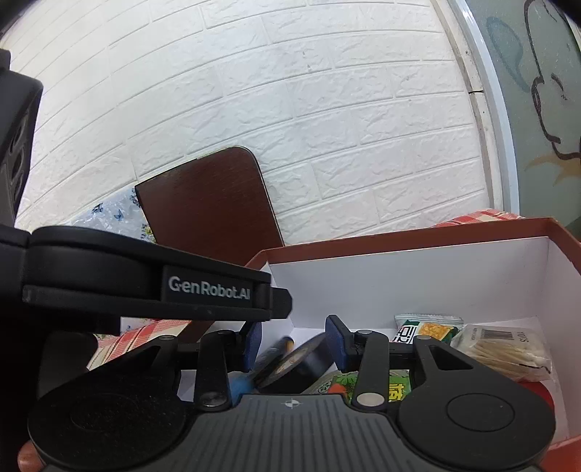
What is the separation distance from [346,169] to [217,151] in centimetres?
21.3

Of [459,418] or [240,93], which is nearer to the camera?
[459,418]

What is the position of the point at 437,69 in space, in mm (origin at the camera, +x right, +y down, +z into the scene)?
(283, -369, 381)

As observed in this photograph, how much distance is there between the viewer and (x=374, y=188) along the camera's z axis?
44.7 cm

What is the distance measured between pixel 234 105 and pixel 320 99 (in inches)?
5.52

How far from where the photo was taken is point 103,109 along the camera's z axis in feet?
1.115

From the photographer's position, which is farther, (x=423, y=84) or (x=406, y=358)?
(x=423, y=84)

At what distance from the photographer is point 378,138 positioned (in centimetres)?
42.0

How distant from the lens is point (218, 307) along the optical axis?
8.1cm

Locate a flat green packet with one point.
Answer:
[398, 387]

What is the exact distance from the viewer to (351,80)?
1.253ft

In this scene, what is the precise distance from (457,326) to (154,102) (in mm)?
517

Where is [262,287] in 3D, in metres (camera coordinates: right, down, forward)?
(-0.012, 0.012, 0.102)

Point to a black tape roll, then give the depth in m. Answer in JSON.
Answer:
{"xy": [301, 365], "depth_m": 0.173}

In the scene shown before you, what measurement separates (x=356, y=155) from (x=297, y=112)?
121mm

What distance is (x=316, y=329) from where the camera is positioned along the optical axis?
0.290 metres

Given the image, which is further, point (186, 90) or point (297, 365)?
point (186, 90)

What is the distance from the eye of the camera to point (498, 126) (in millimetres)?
394

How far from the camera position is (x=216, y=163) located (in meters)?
0.387
